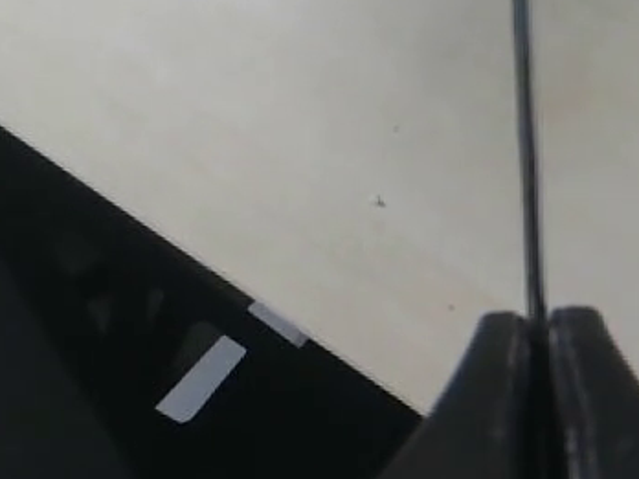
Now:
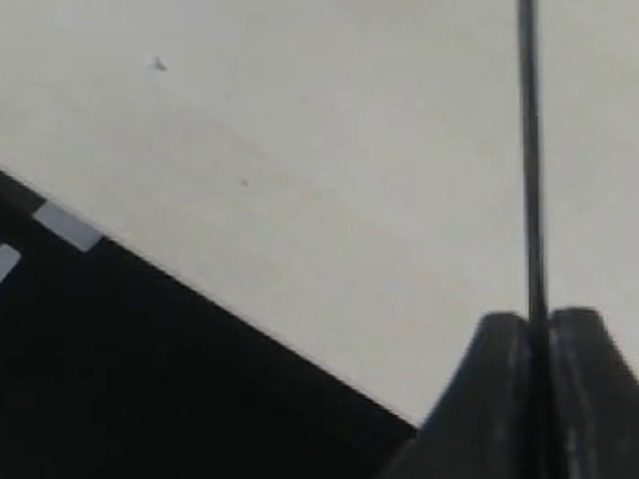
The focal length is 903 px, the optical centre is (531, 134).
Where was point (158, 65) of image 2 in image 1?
[379, 202]
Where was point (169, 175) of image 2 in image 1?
[387, 300]
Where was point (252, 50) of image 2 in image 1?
[459, 189]
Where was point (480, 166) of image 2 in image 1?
out of view
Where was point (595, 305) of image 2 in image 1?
out of view
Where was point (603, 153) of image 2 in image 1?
out of view
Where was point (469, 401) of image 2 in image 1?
on the gripper
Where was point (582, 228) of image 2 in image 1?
out of view
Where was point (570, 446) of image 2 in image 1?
on the gripper
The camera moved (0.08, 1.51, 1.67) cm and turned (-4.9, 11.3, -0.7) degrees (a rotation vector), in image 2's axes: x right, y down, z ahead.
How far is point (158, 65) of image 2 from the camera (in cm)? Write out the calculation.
Same point in image 1: (379, 202)
Lens distortion: small
Corrected for the turn = (379, 202) rotated by (4.9, -11.3, 0.7) degrees = (187, 123)
Disparity in y = 123 - 65 = 58 px
Pixels from centre = 123 - 134 = -11 px
Depth = (focal length * move down - pixels from centre * move ahead) / disparity = (903 * 1.51 - (-11) * 1.67) / 58 = (1363.53 - (-18.37)) / 58 = 1381.9 / 58 = 23.8 cm
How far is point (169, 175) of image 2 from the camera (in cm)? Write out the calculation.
Same point in image 1: (387, 300)
Lens distortion: small
Corrected for the turn = (387, 300) rotated by (4.9, -11.3, 0.7) degrees = (197, 225)
Disparity in y = 225 - 175 = 50 px
Pixels from centre = 225 - 134 = 91 px
Depth = (focal length * move down - pixels from centre * move ahead) / disparity = (903 * 1.51 - 91 * 1.67) / 50 = (1363.53 - 151.97) / 50 = 1211.56 / 50 = 24.2 cm
